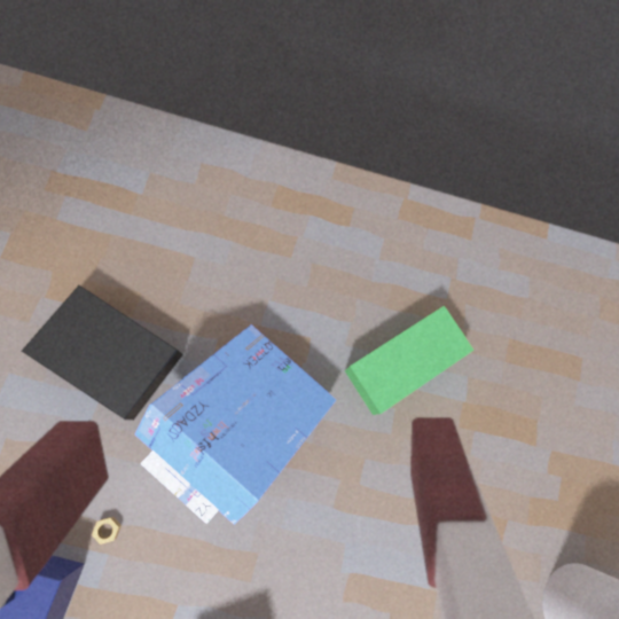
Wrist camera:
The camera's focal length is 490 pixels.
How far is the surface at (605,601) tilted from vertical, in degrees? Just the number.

0

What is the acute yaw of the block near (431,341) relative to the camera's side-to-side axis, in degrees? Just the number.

32

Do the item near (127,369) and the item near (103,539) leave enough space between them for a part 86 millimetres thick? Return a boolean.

False

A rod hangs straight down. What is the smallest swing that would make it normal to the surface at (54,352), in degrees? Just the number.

0

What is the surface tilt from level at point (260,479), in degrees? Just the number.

36

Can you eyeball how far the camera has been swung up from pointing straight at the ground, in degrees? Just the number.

14

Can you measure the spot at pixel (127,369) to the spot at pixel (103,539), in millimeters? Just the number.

100

